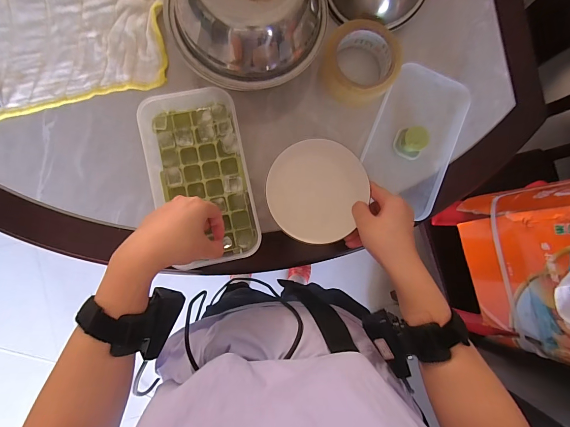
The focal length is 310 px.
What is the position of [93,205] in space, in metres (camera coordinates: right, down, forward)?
(-0.262, -0.011, 0.419)

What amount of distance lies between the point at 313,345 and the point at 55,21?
0.543m

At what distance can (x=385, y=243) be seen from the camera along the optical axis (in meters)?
0.324

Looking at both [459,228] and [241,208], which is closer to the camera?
[241,208]

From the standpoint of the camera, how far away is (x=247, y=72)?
395mm

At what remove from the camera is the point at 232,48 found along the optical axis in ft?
1.218

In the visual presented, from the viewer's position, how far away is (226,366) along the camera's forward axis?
10.81 inches

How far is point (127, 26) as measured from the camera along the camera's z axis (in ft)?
1.397

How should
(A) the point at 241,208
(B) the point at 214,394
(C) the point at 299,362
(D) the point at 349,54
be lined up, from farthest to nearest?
(D) the point at 349,54 → (A) the point at 241,208 → (C) the point at 299,362 → (B) the point at 214,394

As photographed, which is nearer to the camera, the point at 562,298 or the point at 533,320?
the point at 562,298

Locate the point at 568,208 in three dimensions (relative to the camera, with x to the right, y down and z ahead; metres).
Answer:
(0.442, -0.007, 0.478)

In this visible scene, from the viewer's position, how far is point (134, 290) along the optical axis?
10.69 inches

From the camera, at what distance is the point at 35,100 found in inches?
16.30

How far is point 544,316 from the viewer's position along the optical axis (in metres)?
0.563

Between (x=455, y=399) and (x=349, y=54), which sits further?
(x=349, y=54)

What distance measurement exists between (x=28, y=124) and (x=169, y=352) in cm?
36.4

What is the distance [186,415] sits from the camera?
0.216 meters

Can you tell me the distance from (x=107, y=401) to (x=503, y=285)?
71.3 centimetres

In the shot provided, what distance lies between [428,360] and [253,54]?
1.300 feet

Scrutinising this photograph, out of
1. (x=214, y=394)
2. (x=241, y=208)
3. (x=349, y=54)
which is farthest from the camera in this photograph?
(x=349, y=54)

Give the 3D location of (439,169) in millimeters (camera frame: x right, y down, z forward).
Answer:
(226, -64, 448)

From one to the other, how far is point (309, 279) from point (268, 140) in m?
0.834

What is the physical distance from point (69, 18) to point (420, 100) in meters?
0.510
